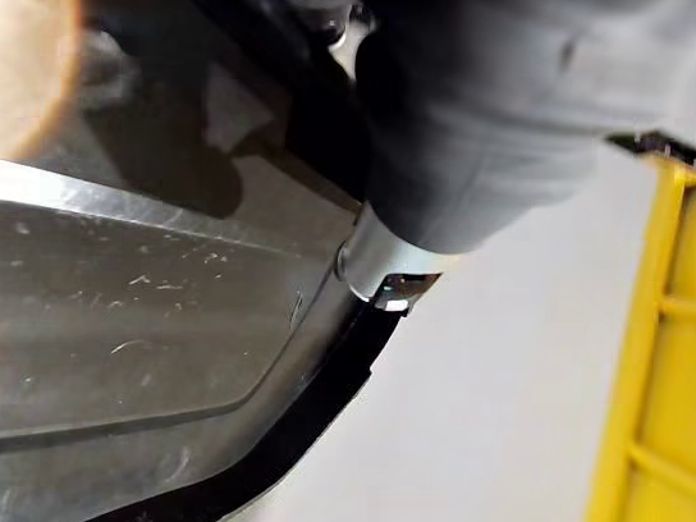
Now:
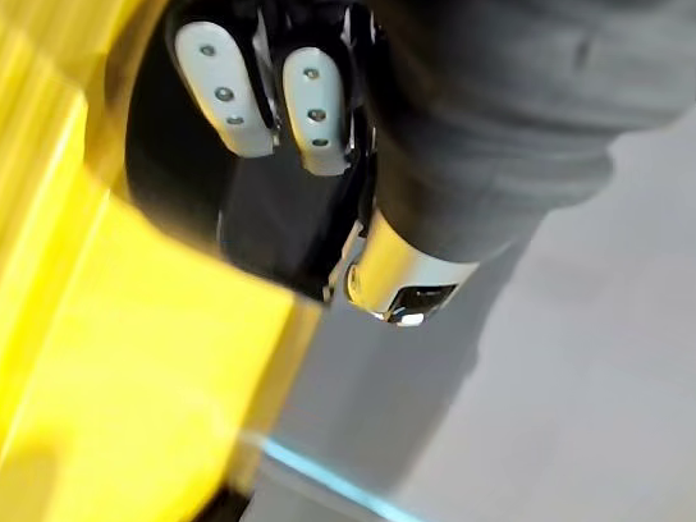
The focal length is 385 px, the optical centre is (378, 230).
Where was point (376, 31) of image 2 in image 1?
moved
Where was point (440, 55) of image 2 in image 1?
on the gripper
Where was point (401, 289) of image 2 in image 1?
on the gripper
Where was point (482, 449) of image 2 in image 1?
[324, 478]
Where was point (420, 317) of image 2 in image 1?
on the gripper
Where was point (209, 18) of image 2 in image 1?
moved
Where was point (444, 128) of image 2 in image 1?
on the gripper
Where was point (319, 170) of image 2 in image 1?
moved
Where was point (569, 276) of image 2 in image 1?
hidden
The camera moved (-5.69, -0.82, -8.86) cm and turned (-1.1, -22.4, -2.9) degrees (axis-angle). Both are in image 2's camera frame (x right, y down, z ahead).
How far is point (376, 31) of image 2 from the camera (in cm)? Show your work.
Same point in image 1: it moved, so can't triangulate
Estimated depth ≈ 8.1 cm
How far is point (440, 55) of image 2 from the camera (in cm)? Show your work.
Same point in image 1: it moves with the camera, so can't triangulate
Estimated depth ≈ 5.7 cm
